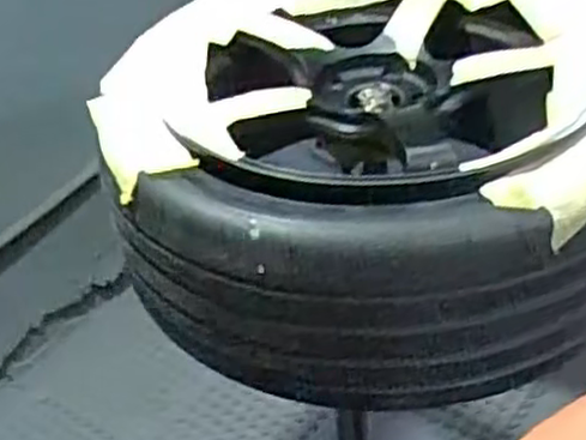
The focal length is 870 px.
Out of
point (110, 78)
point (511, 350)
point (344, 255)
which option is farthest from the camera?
point (110, 78)

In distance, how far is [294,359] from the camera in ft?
2.805

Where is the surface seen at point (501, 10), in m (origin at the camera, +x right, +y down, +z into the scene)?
(0.265, -0.267, 1.164)

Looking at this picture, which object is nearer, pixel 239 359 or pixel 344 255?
pixel 344 255

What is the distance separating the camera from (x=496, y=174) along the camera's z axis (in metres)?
0.830

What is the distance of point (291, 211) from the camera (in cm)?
81.4

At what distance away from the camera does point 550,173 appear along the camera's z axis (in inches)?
33.03

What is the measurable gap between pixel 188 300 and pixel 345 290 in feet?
0.608

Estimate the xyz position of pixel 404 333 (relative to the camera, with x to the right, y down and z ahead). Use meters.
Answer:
(0.105, 0.109, 0.831)

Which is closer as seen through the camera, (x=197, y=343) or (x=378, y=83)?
(x=197, y=343)

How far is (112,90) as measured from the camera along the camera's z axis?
3.414 feet

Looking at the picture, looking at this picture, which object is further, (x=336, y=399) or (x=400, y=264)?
(x=336, y=399)

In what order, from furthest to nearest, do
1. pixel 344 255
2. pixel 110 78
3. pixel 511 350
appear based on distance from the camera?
1. pixel 110 78
2. pixel 511 350
3. pixel 344 255

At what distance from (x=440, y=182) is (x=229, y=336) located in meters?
0.259

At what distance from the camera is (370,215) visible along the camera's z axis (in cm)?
79.3

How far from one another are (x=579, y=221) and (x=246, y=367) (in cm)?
35.5

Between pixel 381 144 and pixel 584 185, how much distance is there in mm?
247

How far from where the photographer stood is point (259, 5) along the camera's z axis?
1157 mm

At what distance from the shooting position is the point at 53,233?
6.774ft

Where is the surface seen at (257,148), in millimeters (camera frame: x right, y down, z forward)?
(-41, -79, 977)

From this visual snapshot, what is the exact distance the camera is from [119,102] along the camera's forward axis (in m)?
1.023

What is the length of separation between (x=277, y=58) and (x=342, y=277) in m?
0.402

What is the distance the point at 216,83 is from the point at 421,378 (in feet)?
1.437
